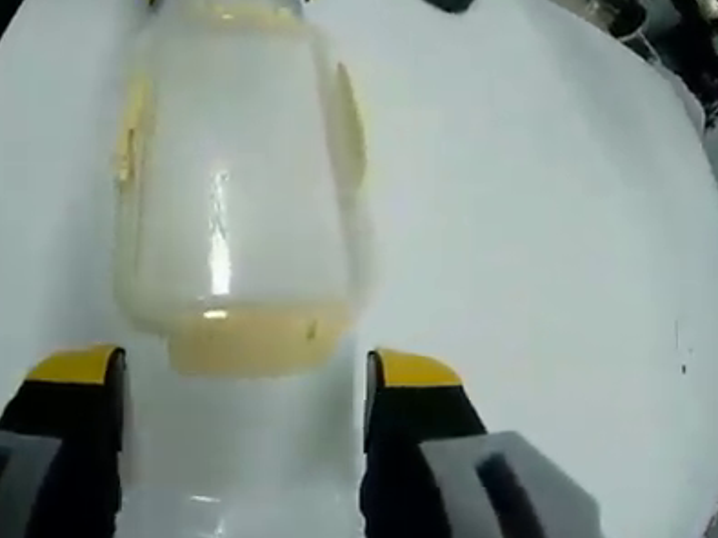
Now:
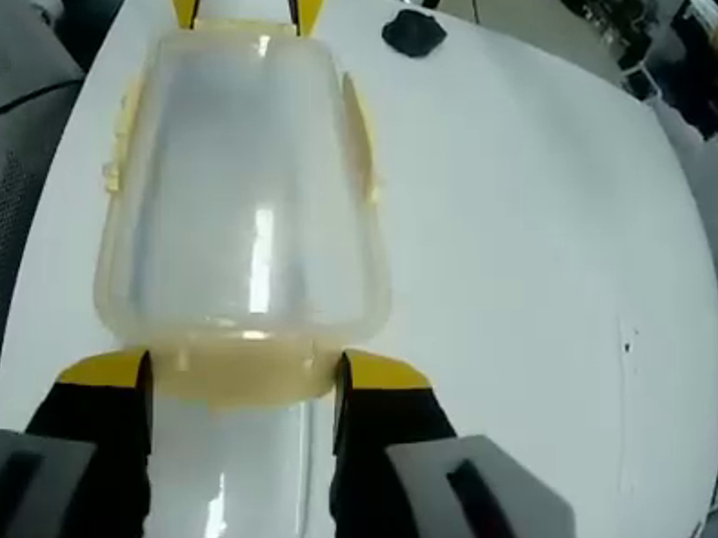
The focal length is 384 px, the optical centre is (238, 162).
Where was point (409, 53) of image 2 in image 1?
[442, 5]
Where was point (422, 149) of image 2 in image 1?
[486, 144]
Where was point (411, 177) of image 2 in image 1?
[479, 188]
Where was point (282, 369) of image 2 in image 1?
moved
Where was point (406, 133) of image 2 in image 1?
[462, 120]
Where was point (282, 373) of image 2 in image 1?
moved
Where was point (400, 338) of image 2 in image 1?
hidden
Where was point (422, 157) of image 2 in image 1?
[488, 155]
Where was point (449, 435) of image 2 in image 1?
on the gripper
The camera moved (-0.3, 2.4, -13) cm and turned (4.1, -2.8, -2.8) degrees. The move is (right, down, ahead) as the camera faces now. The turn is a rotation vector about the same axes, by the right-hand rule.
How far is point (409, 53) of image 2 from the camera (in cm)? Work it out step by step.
Same point in image 1: (442, 5)
Lens distortion: too large to triangulate
Estimated depth: about 41.3 cm
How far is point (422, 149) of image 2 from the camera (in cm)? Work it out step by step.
Same point in image 1: (486, 144)
Lens distortion: too large to triangulate
Estimated depth: about 33.4 cm
